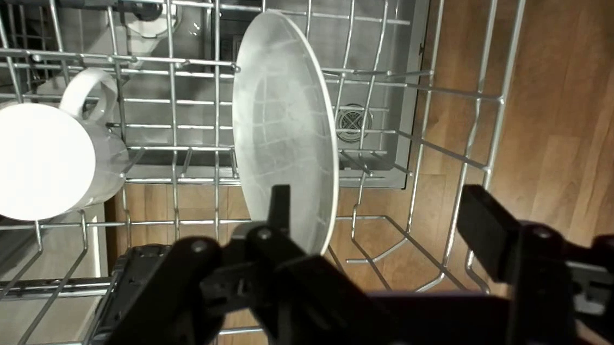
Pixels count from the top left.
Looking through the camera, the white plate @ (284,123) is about 30.3 cm away.
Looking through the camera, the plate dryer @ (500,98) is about 28.4 cm away.
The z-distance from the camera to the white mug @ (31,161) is 27.9 cm.
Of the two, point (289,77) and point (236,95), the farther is point (236,95).
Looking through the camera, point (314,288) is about 8.9 cm away.
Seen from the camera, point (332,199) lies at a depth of 24.2 cm.
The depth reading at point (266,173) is 34.9 cm.
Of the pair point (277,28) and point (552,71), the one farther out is point (552,71).
